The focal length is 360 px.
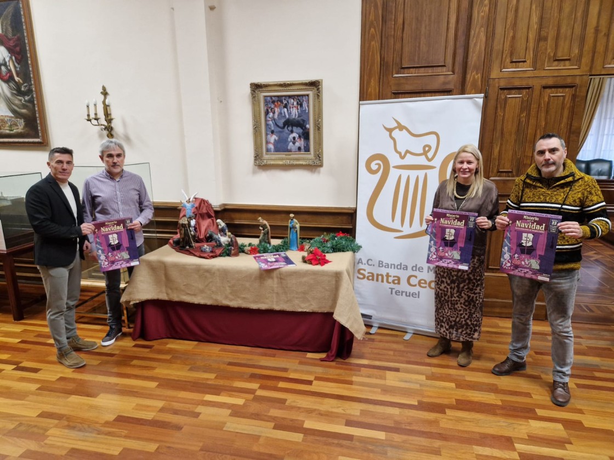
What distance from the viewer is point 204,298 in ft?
9.23

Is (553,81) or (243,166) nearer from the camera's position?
(553,81)

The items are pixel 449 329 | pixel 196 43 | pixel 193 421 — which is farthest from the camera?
pixel 196 43

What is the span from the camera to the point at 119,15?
3459mm

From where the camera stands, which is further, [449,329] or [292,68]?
[292,68]

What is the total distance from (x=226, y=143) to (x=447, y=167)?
2087mm

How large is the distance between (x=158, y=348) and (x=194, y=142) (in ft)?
6.22

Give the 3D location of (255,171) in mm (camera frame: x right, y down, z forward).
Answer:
(-517, -588, 3623)

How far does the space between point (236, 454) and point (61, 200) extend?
6.39 feet

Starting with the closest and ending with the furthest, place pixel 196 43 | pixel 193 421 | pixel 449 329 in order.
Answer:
pixel 193 421, pixel 449 329, pixel 196 43

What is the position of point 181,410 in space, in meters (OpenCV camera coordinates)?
(-0.76, 1.09, 2.20)

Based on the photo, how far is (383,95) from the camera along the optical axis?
3211 mm

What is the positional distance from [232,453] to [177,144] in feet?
9.25

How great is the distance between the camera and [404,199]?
2.97 metres

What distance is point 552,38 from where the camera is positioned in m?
2.85

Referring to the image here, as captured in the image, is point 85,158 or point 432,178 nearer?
point 432,178

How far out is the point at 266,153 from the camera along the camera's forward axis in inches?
140

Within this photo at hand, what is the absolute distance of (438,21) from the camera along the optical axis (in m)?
2.98

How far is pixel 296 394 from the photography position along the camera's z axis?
2328mm

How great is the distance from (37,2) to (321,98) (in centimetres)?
300

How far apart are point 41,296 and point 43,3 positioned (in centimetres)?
296

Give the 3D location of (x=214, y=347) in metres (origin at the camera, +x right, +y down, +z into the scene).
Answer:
(-0.73, 0.93, 2.88)

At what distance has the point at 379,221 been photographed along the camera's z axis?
3.07 m
